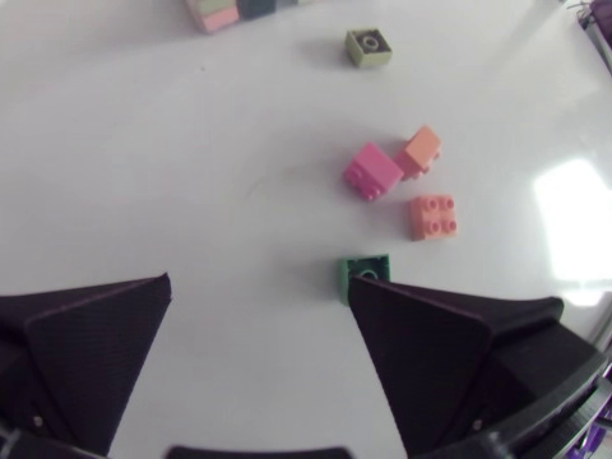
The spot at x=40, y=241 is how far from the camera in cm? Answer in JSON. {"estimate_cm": 17.5}
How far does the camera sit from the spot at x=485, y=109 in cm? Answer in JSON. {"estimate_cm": 23.8}
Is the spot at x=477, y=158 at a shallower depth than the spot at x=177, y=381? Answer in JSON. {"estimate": false}
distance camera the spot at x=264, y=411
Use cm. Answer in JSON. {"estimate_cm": 18.6}
